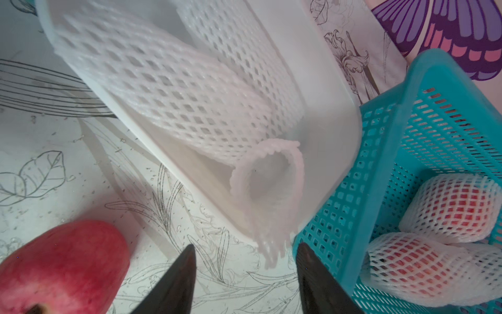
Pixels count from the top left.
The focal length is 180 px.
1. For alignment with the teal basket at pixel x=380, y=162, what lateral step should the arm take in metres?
Best guess: 0.099 m right.
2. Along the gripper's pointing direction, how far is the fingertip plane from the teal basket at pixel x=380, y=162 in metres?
It's 0.053 m.
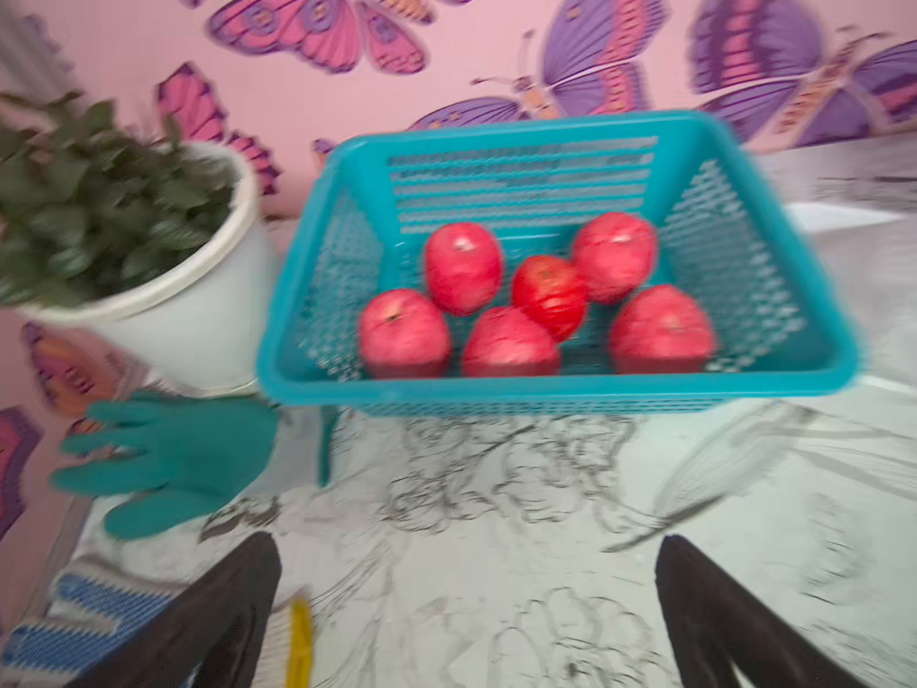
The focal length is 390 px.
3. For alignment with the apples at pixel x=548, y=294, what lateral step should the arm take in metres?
Best guess: 0.062 m right.
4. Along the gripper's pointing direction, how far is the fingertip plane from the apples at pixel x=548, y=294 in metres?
It's 0.222 m.
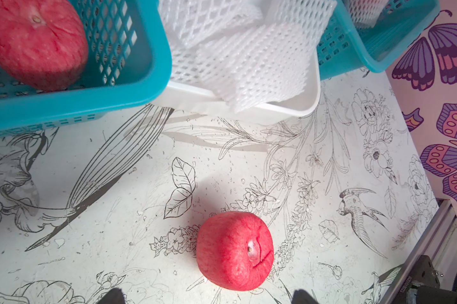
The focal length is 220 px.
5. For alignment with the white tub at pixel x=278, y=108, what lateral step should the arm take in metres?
Best guess: 0.077 m right.
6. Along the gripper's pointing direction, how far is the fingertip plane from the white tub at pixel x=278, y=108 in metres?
It's 0.185 m.
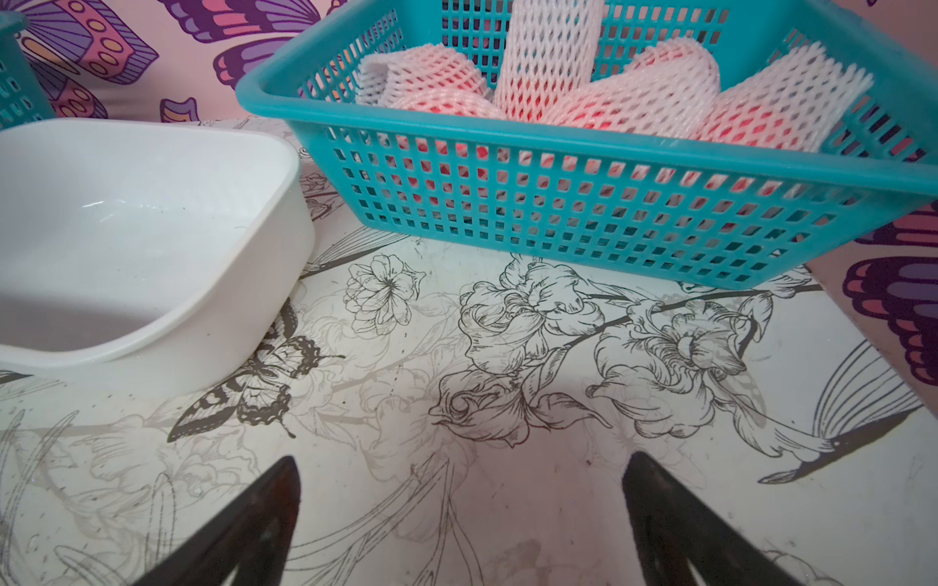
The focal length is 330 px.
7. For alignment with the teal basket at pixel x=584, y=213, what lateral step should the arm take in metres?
Best guess: 0.067 m right.
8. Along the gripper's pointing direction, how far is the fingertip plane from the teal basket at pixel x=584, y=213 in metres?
It's 0.119 m.
